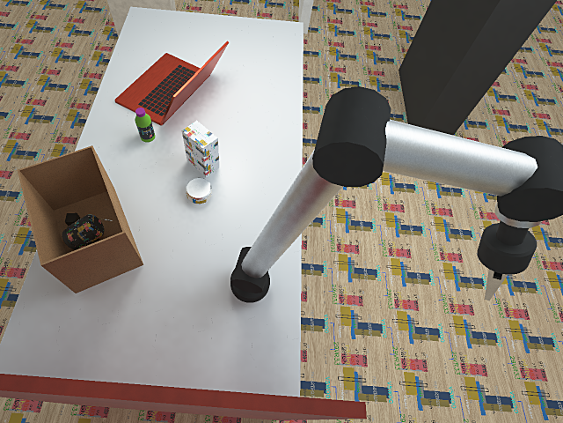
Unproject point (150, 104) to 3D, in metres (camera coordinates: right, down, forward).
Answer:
(-0.495, -0.404, 1.383)

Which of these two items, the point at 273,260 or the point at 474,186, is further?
the point at 273,260

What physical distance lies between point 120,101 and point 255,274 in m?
0.907

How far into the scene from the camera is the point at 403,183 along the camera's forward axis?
224.2 cm

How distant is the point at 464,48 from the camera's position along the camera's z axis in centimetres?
187.5

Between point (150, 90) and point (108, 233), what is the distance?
24.23 inches

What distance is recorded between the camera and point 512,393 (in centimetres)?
173.5

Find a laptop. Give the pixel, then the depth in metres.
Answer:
(165,85), 1.440 metres

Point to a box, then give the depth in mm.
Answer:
(201, 148), 1133 mm

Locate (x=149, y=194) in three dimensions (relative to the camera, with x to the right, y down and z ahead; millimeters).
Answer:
(-436, -56, 1210)

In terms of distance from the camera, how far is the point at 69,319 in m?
0.992

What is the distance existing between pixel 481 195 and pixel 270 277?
167.9 centimetres

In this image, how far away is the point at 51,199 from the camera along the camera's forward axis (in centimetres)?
109.6

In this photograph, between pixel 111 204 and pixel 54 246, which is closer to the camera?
pixel 54 246

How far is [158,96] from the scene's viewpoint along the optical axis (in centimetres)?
140.8

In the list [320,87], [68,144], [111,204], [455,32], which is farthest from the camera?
[320,87]

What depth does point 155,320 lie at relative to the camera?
101.8 cm

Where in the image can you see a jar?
(83, 232)

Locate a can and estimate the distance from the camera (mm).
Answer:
(199,190), 1197 mm

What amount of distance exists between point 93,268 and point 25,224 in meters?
1.214

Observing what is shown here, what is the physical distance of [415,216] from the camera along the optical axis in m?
2.139
